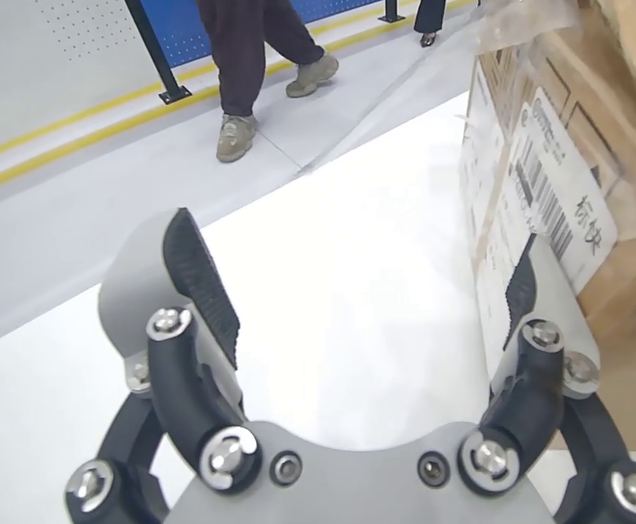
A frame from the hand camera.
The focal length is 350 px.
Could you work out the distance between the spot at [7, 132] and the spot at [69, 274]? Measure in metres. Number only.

1.0

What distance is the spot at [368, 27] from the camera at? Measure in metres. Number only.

2.0

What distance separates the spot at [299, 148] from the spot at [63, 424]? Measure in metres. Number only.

1.3

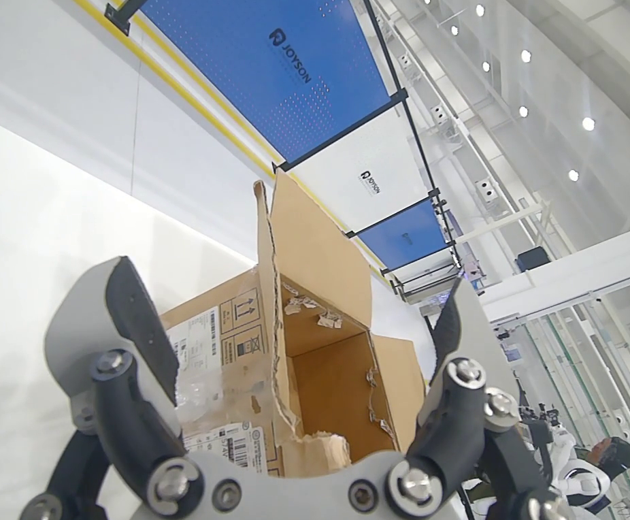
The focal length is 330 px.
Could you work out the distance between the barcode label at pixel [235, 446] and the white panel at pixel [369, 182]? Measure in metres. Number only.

3.0

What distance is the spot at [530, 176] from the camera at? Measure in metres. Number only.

6.2

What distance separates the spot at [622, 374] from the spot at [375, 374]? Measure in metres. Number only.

7.6

